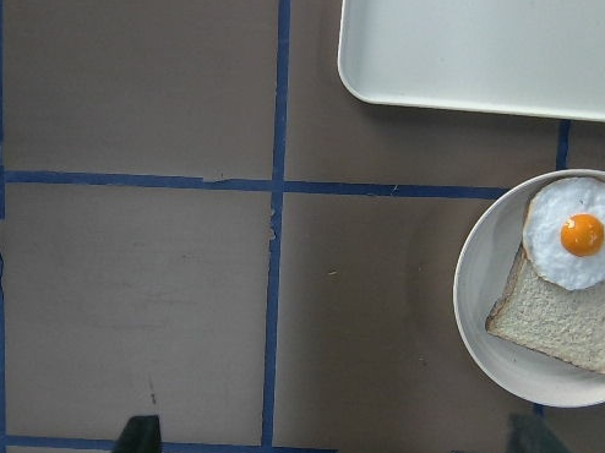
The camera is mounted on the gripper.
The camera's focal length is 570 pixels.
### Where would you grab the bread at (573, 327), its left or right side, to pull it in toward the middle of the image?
left

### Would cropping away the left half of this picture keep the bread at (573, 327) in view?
yes

